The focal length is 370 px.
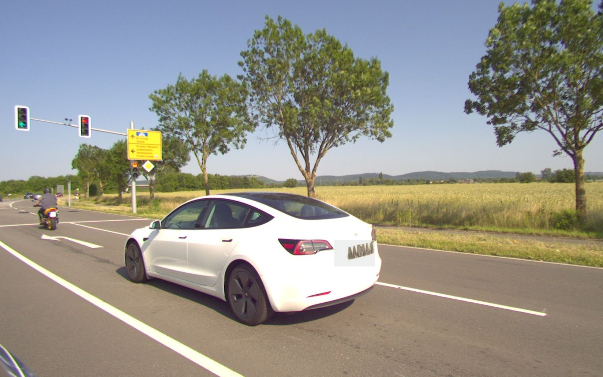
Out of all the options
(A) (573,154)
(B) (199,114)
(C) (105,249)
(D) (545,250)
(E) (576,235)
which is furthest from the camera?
(B) (199,114)

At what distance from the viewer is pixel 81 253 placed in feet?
29.1

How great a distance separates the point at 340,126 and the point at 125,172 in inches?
1516

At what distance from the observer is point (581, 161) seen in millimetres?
14493

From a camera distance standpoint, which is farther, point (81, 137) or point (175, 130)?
point (175, 130)

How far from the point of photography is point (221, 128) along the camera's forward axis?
3822 centimetres

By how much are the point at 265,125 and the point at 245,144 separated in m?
5.09

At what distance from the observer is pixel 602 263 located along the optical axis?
7416mm

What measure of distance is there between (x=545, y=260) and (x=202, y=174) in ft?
101

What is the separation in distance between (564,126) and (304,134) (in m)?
14.6

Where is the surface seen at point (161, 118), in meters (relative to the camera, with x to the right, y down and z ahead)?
(-13.58, -6.63, 35.50)

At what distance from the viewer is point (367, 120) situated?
83.1 ft

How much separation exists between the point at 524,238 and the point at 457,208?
9268mm

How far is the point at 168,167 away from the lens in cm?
4655

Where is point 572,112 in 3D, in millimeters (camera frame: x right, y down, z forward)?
(10797, -2926, 14365)

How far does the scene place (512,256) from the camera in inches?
326

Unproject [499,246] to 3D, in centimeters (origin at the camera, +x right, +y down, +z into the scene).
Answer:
(514, 147, 939)

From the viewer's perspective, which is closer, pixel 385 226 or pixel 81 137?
pixel 385 226

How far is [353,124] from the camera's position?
82.3 ft

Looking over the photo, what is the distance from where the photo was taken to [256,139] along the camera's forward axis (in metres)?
27.3

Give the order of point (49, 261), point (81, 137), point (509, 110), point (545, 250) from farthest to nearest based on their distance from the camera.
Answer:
1. point (81, 137)
2. point (509, 110)
3. point (545, 250)
4. point (49, 261)

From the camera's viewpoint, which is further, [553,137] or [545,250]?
[553,137]

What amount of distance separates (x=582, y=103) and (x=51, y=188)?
20.7 meters
